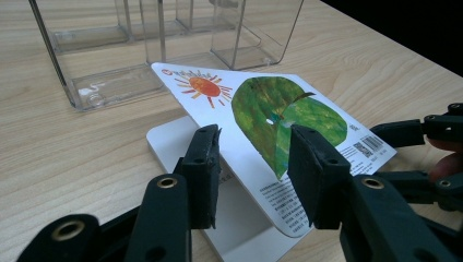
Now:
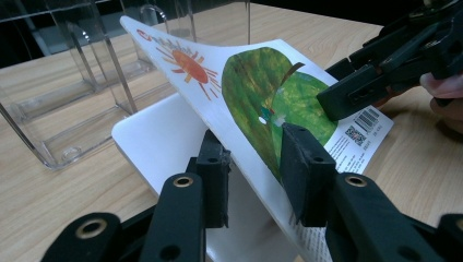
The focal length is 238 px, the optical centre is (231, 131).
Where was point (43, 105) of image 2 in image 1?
[75, 40]
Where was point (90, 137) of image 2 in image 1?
[115, 87]
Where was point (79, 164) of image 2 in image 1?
[102, 111]
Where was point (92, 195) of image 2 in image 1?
[109, 146]
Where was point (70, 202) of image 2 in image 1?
[88, 146]
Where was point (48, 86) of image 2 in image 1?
[83, 22]
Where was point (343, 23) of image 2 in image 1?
[385, 41]
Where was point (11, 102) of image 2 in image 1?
[45, 27]
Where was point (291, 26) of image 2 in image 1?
[333, 29]
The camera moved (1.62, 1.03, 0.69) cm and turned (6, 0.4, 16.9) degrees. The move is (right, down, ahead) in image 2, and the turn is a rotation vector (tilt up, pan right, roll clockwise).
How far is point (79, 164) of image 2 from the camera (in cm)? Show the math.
Same point in image 1: (102, 111)
Lens distortion: small
Without the rotation = (102, 111) rotated by (-6, -0.4, -16.9) degrees = (103, 175)
Parallax in x = 103 - 79 = 24 px
Pixels from centre = 103 - 231 = -128 px
Depth = (focal length · move right - pixels from centre · move ahead) / parallax = (238 · 1.62 - (-128) · 0.69) / 24 = (385.56 - (-88.32)) / 24 = 473.88 / 24 = 19.7 cm
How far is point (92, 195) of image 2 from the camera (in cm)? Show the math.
Same point in image 1: (109, 146)
Lens distortion: small
Without the rotation = (109, 146) rotated by (-6, -0.4, -16.9) degrees = (118, 207)
Parallax in x = 118 - 92 = 26 px
Pixels from centre = 118 - 231 = -113 px
Depth = (focal length · move right - pixels from centre · move ahead) / parallax = (238 · 1.62 - (-113) · 0.69) / 26 = (385.56 - (-77.97)) / 26 = 463.53 / 26 = 17.8 cm
